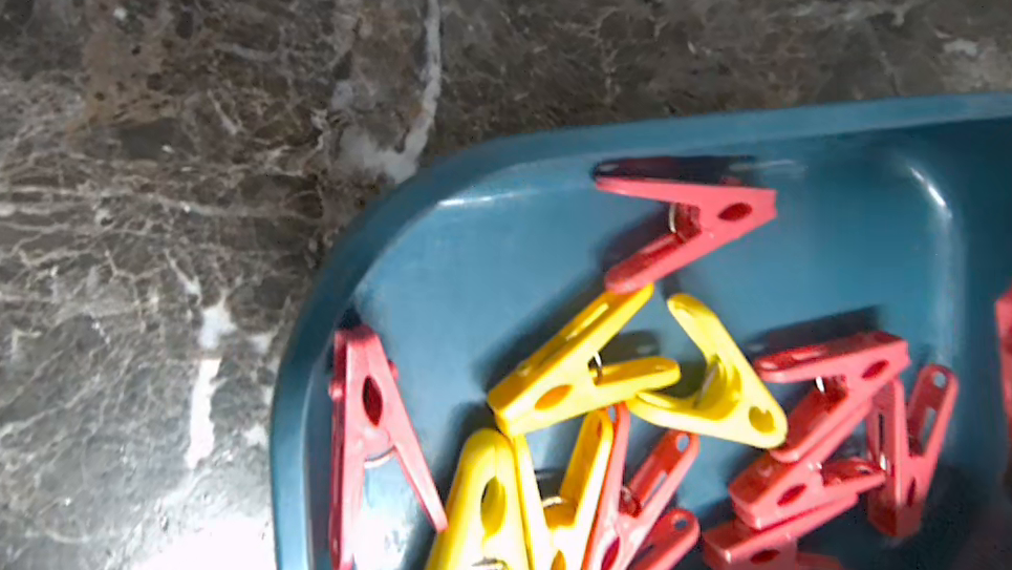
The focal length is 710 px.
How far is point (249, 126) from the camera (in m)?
0.171
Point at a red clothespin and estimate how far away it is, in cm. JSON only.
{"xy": [371, 420], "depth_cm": 17.4}
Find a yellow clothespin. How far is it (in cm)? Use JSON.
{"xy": [735, 412], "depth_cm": 20.8}
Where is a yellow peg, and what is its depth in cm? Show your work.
Pixel: (553, 389)
Endpoints: (565, 327), (593, 409)
Size in pixels = √((593 - 565)² + (409 - 327)²) = 87 px
Real size ≈ 2.3 cm
Depth = focal length · real size / size in pixels = 710 · 2.3 / 87 = 18.8 cm
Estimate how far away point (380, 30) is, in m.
0.179
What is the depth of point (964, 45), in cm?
24.6
